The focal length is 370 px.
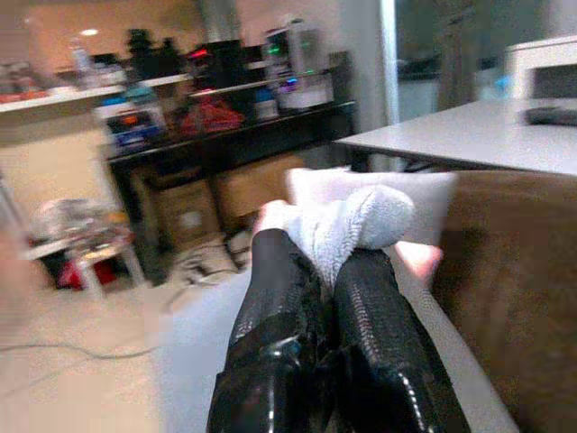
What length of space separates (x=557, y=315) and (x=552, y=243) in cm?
9.1

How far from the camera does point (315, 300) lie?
2.69 inches

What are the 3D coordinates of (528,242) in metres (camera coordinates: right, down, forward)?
(0.327, 0.039, 0.497)

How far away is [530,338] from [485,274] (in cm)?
10.0

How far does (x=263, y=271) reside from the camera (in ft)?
0.245

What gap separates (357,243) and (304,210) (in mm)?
19

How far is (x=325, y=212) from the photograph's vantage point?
0.087 m

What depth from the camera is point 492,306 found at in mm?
517

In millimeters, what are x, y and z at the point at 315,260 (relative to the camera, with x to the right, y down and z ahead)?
(6, 10, 81)

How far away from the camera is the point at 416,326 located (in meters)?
0.063

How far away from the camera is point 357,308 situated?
0.212 ft

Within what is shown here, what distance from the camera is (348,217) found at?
0.262 feet

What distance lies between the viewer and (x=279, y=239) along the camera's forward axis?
0.279ft

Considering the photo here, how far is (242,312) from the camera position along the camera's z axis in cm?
6.8

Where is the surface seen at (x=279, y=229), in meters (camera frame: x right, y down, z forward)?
(-0.002, 0.004, 0.091)
